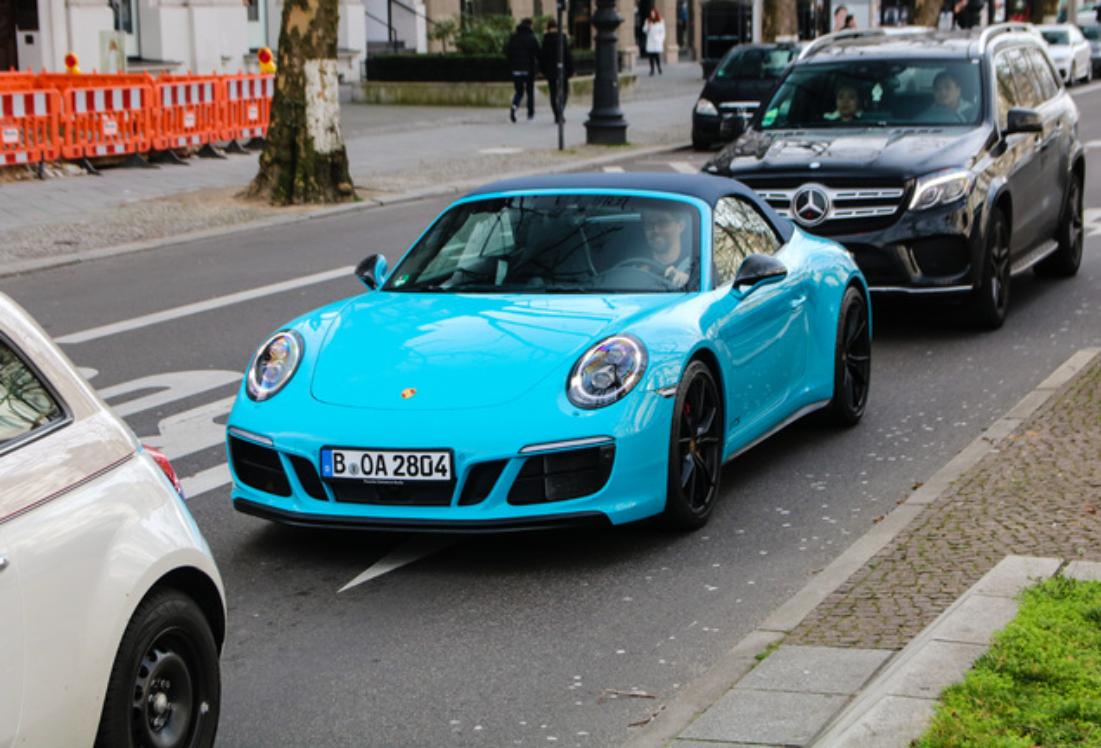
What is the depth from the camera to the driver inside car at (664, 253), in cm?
741.0
